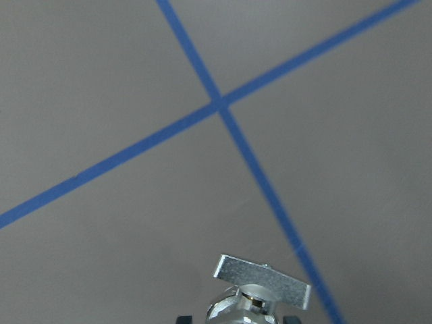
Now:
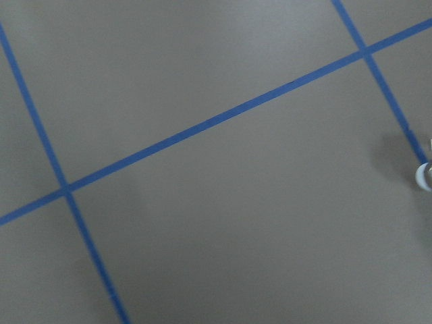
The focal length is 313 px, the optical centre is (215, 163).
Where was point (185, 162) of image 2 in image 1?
[380, 58]
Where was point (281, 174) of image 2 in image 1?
out of view
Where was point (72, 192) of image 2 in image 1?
[230, 108]
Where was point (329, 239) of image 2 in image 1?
out of view
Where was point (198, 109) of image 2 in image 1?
out of view
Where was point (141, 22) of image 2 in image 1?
out of view
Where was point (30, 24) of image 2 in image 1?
out of view
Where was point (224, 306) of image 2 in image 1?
out of view
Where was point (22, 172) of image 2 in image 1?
[152, 85]
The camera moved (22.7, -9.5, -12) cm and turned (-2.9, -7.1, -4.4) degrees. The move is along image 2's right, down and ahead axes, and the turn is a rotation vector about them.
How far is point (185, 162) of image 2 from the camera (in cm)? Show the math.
In image 1: (380, 58)
Lens distortion: small
With the camera's turn undone = (380, 58) rotated by (2.9, 7.1, 4.4) degrees = (446, 47)
Shift in x = 446 - 185 = 261 px
Pixels from centre = 446 - 215 = 231 px
Depth = (focal length * move right - pixels from centre * move ahead) / shift = (313 * 22.7 - 231 * (-12)) / 261 = (7105.1 - (-2772)) / 261 = 9877.1 / 261 = 37.8 cm
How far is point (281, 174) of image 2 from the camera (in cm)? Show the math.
In image 1: out of view, so can't triangulate
Depth: about 36.9 cm
